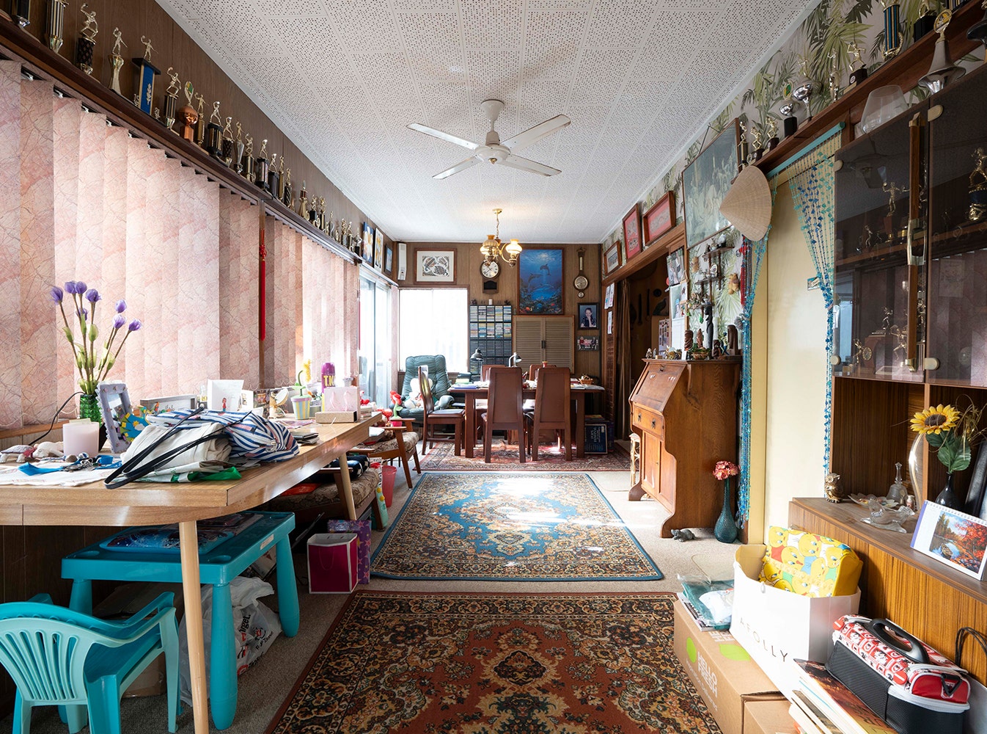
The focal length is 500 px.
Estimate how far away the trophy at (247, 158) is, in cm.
323.8
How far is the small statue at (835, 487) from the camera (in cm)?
187.5
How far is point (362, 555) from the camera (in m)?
2.592
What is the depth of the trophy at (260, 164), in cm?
341.0
